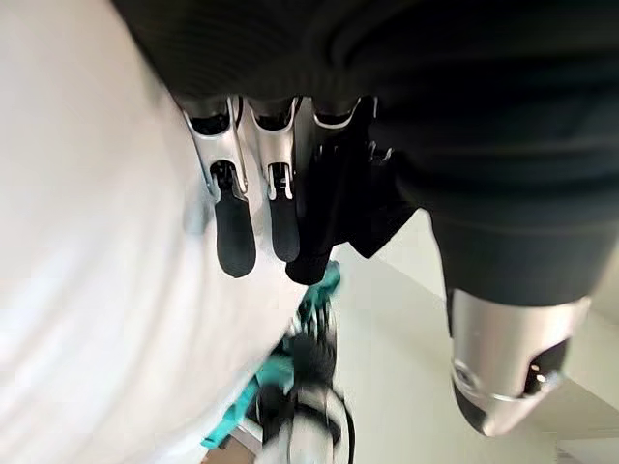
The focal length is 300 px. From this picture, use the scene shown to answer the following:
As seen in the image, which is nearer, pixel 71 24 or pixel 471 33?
pixel 471 33

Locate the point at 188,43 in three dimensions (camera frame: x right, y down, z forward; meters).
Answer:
(-0.029, -0.048, 0.070)

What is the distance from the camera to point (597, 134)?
0.146 ft

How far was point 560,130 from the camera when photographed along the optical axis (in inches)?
1.77

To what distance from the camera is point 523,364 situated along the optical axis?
0.257 ft

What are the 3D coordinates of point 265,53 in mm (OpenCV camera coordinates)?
(-11, -42, 65)

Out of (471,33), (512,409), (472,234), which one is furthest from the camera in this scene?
(512,409)

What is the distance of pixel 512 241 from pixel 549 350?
36 mm

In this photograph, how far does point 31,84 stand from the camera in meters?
0.065

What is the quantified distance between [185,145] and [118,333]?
0.082 m

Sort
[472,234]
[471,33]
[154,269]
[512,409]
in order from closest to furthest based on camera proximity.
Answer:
[471,33]
[472,234]
[512,409]
[154,269]

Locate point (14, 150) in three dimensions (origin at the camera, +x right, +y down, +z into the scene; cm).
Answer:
(-6.8, -2.2, 6.8)

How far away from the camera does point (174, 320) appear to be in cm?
15.0

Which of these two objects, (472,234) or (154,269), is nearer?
(472,234)

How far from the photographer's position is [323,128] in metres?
0.133

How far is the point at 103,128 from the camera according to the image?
8.2cm

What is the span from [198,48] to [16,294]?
83 millimetres

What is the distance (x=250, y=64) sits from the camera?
0.225ft

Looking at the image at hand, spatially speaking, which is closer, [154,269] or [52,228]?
[52,228]

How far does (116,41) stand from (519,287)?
0.111 meters

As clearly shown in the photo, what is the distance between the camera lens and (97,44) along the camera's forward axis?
2.82 inches
